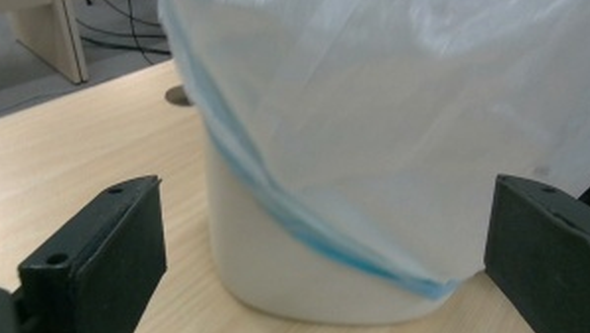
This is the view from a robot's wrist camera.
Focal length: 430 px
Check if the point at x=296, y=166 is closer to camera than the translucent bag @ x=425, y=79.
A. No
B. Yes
A
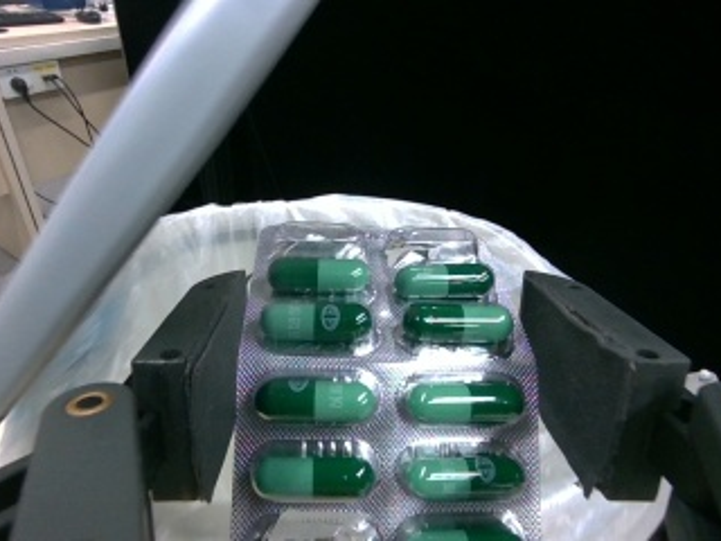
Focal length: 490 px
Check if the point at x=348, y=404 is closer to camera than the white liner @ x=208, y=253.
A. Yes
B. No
A
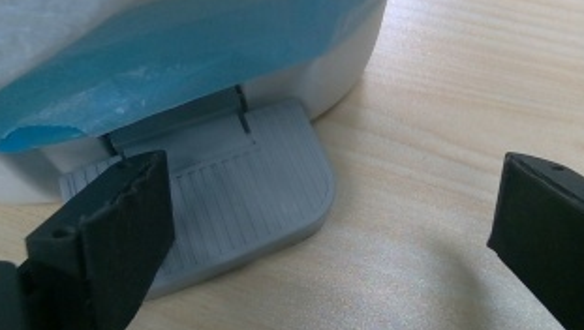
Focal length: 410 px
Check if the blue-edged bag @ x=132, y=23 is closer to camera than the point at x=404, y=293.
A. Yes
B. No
A
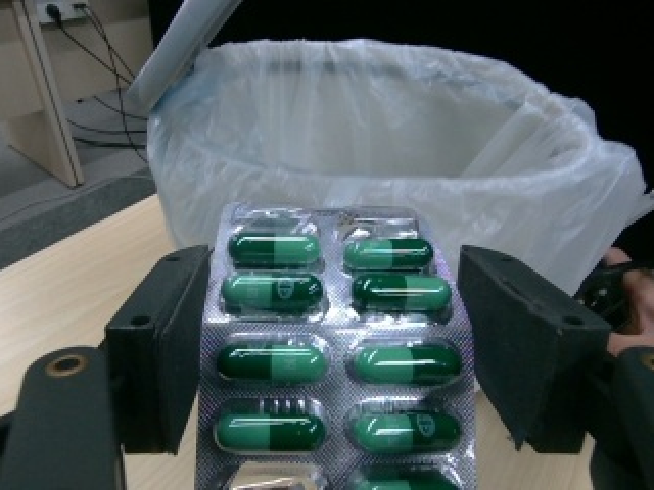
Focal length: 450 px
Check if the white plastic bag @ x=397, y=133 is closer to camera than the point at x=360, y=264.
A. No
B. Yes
A
